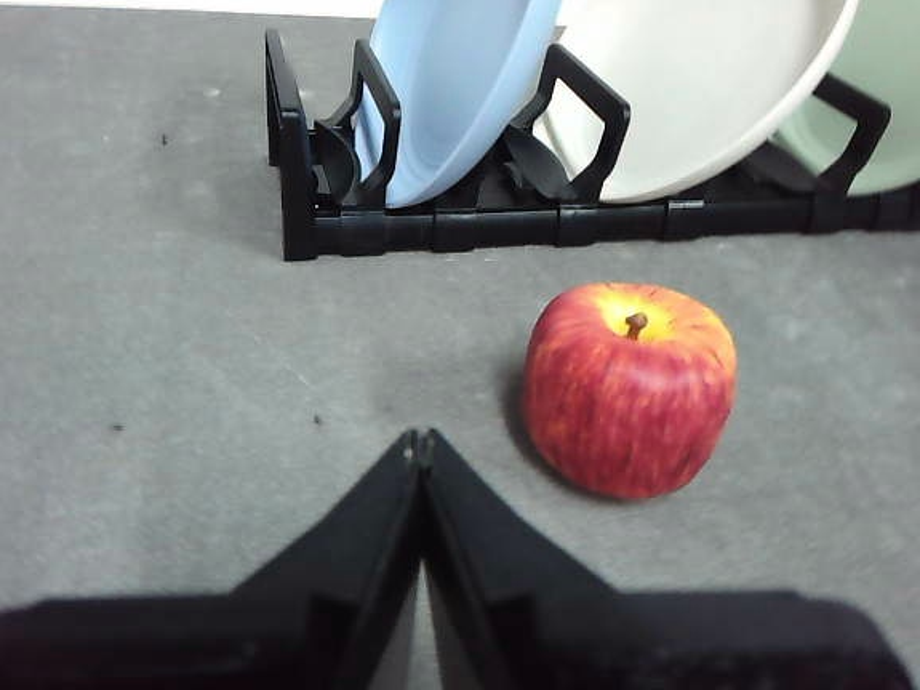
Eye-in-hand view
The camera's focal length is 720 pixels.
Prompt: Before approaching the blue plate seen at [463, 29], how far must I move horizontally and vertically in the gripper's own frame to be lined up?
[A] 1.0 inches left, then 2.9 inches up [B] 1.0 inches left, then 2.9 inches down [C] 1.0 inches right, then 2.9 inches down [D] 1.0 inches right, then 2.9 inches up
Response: D

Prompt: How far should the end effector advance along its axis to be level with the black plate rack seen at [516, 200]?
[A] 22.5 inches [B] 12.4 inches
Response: B

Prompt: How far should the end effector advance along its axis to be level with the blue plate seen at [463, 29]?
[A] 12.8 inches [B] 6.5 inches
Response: A

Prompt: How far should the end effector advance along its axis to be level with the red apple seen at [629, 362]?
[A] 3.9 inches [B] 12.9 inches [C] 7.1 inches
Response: A

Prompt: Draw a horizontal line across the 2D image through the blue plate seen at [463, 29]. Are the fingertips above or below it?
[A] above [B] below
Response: B

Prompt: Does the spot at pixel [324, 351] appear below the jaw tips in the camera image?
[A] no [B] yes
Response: A

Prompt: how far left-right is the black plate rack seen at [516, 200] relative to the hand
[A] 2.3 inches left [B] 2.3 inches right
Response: B

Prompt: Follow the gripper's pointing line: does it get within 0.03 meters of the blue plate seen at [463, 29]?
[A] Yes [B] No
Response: B

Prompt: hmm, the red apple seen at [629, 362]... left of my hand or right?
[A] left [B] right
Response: B

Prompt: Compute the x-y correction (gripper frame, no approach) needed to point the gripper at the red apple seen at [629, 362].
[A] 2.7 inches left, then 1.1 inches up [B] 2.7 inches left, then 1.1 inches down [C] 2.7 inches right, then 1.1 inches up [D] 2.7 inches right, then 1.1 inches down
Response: D

